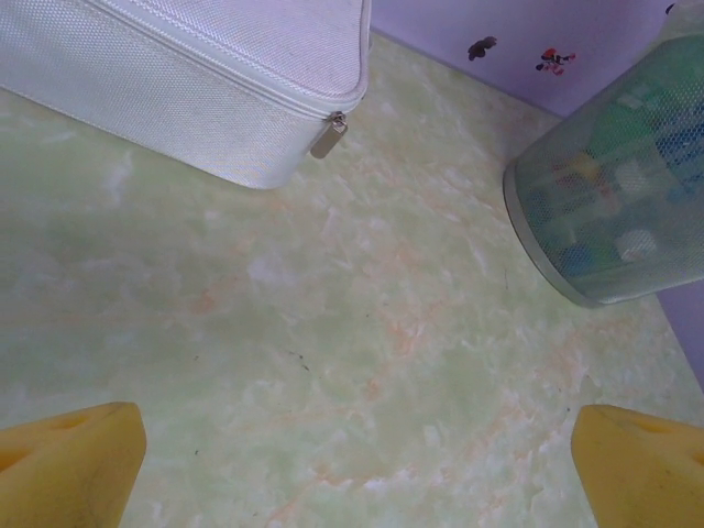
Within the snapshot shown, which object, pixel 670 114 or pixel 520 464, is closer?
pixel 520 464

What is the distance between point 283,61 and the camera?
9.12 inches

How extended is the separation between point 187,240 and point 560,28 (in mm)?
598

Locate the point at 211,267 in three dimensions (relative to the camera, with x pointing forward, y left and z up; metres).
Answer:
(0.261, 0.085, -0.003)

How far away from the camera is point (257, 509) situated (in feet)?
0.718

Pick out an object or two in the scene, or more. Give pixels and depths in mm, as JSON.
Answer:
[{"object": "white box", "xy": [198, 77], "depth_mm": 221}]

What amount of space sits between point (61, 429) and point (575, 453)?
0.343ft

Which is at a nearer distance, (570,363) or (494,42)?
(570,363)

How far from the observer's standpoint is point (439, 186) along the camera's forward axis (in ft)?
1.423

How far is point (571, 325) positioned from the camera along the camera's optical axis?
1.526ft

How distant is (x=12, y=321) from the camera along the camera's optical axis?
0.639 ft

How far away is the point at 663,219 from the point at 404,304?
24.9cm

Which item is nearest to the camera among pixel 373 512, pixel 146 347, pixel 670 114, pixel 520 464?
pixel 146 347

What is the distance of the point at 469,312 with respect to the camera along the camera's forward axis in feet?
1.240

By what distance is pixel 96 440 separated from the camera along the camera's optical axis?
0.081 m

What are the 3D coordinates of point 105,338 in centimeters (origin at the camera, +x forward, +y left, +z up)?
(21.3, 12.3, -3.7)

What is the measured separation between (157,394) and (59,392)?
4.2cm

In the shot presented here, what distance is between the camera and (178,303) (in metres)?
0.240
